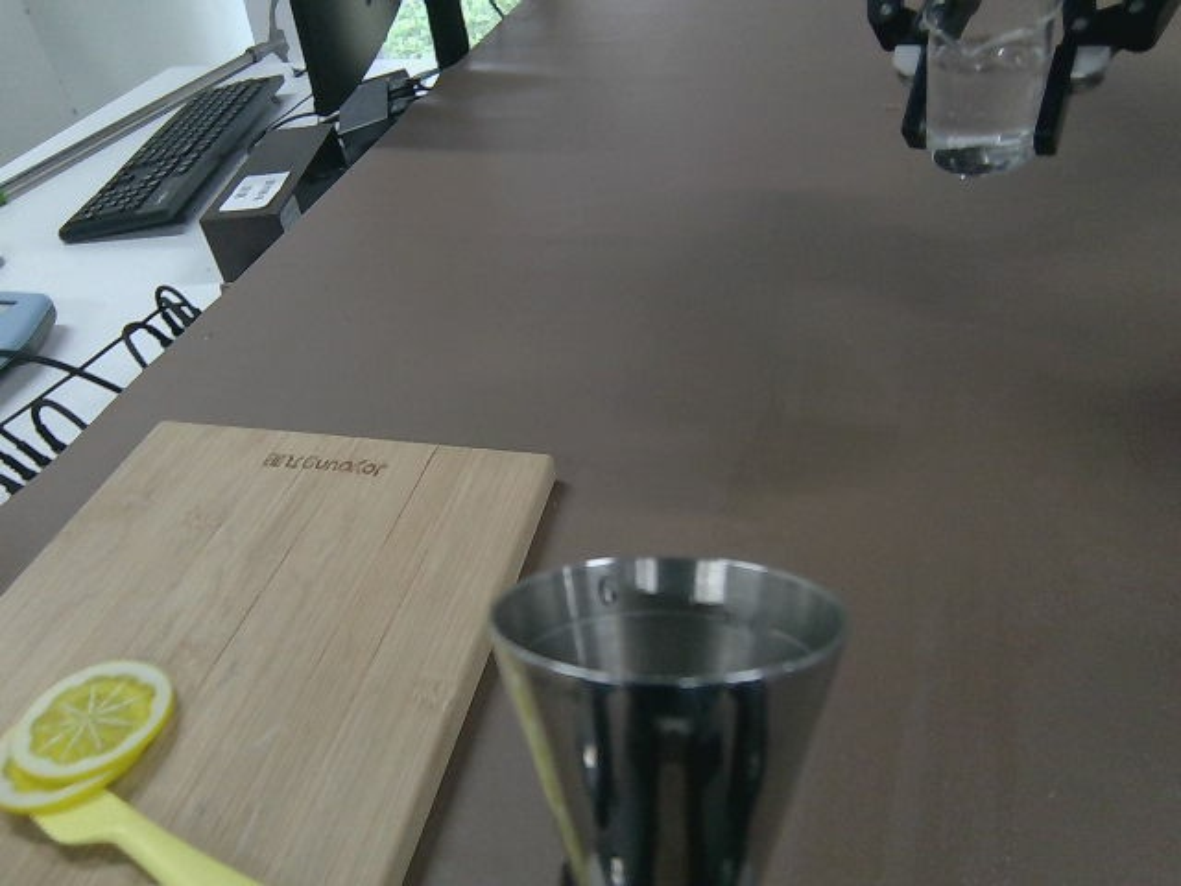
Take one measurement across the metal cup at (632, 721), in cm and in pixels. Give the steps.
True span ≈ 3.8 cm
Edge pixels: (521, 721), (814, 721)
Span in pixels = 814 - 521 = 293 px
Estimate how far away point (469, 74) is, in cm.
97.3
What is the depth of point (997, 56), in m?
0.321
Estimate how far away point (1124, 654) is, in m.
0.341
